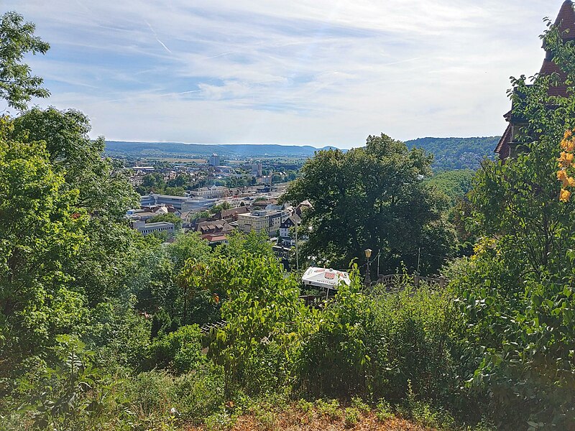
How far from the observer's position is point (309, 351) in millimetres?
5191

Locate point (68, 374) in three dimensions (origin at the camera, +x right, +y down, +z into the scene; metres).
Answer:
(-2.23, 1.62, 4.01)

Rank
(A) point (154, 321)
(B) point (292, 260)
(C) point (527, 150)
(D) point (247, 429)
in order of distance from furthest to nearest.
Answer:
(B) point (292, 260) → (A) point (154, 321) → (C) point (527, 150) → (D) point (247, 429)

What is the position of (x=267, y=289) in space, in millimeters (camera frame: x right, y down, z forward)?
(-278, 1035, 5539)

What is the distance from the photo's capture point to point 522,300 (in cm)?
376

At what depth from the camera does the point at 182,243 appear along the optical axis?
2288 centimetres

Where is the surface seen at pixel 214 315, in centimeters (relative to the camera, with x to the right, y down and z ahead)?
(-298, 409, 1608)

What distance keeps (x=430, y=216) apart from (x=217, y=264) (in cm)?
1643

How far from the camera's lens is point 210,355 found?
520 cm

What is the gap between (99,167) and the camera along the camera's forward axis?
39.2 ft

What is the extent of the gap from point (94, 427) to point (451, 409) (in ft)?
13.1

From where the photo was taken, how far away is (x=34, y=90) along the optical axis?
1120 centimetres

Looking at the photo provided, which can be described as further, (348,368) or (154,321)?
(154,321)

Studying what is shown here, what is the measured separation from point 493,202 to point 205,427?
4.39 meters

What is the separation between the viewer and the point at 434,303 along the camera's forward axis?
5.32 metres

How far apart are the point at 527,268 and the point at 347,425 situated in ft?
9.26

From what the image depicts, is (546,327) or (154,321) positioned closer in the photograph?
(546,327)

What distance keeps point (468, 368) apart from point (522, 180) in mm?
2410

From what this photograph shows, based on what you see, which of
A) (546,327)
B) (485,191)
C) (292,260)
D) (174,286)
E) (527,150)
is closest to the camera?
(546,327)

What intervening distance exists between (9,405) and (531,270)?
23.7 feet

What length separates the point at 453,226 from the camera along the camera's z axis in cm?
2120

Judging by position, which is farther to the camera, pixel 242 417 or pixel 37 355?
pixel 37 355

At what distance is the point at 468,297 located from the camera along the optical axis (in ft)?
12.4
